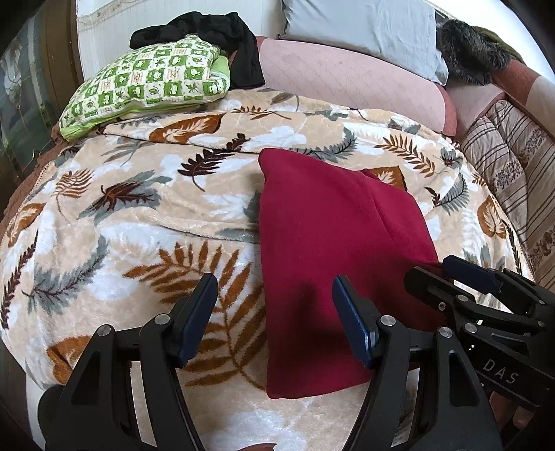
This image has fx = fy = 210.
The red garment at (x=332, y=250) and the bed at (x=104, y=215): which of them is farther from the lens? The bed is the farther one.
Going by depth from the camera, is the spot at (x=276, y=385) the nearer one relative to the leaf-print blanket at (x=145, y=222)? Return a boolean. True
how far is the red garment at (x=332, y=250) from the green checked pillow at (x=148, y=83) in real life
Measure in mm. Around 514 millimetres, point to point.
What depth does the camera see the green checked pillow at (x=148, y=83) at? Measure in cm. About 34.4 centimetres.
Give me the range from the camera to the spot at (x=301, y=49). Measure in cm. It's roughly 45.5 centimetres from the lens.
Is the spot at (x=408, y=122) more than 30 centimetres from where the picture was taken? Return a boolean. True
